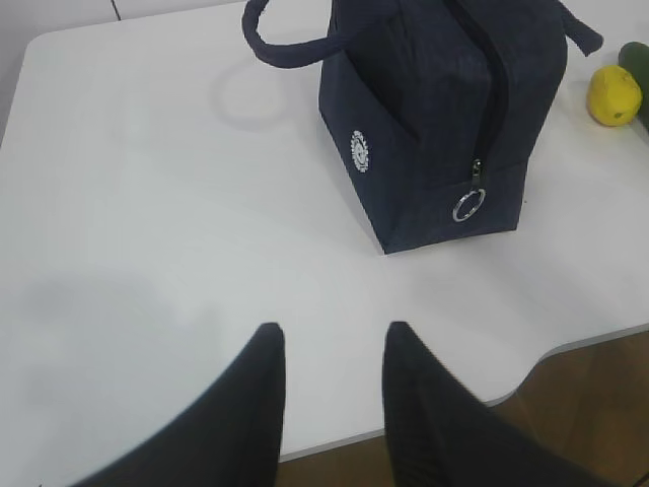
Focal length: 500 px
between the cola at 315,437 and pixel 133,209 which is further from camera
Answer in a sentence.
I can't spot any cola.
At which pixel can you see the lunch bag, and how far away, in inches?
436,113, 12.1 inches
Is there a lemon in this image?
yes
